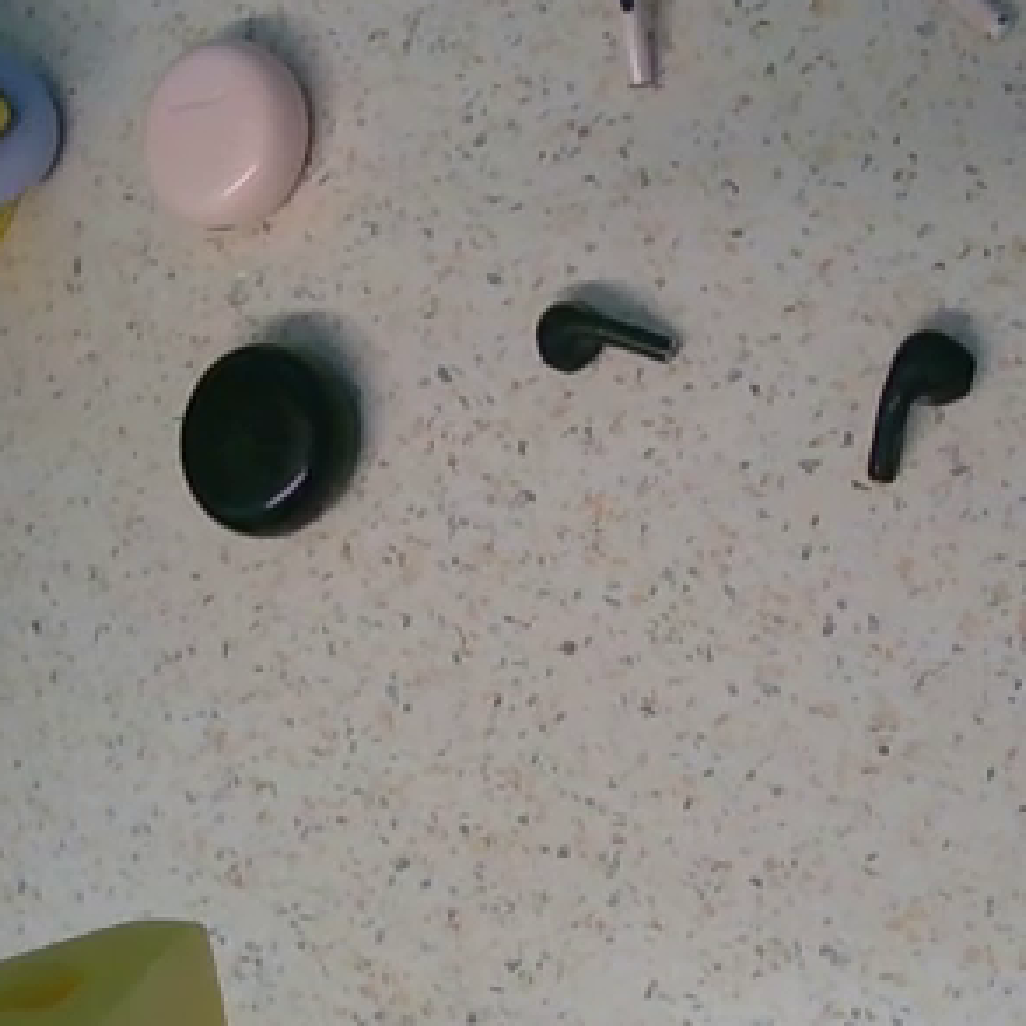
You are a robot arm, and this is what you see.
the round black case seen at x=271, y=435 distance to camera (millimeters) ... 336
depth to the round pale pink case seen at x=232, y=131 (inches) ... 13.7
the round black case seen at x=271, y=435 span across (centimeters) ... 4.7
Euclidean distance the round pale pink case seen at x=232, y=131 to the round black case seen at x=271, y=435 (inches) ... 3.1
